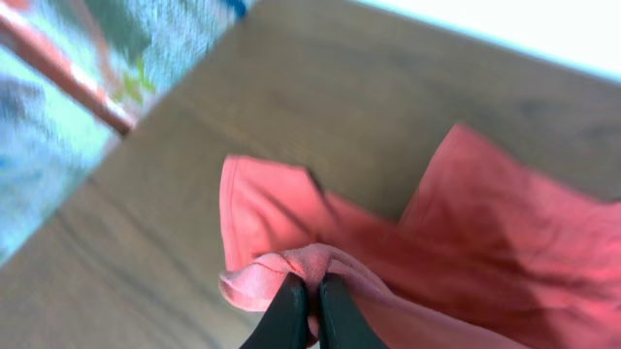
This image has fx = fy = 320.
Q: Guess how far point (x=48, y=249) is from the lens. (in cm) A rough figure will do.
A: 47 centimetres from the camera.
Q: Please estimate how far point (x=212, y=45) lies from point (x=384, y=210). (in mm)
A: Around 451 millimetres.
